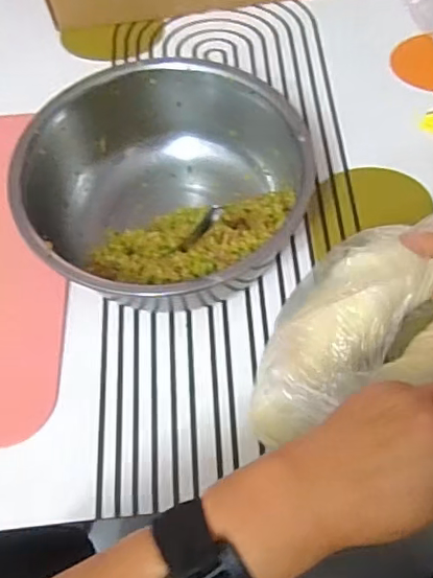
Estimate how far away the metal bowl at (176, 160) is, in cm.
48.2
